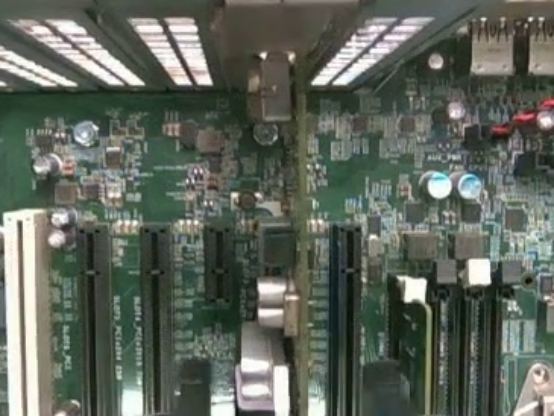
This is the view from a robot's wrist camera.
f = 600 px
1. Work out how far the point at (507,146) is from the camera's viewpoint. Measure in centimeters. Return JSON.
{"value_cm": 19.9}
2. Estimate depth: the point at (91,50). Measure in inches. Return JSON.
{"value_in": 5.0}
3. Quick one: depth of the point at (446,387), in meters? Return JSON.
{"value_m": 0.202}
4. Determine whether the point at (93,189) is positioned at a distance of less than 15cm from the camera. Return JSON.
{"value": false}
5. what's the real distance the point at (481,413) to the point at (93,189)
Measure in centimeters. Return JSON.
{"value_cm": 14.8}
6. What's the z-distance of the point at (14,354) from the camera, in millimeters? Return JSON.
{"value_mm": 183}
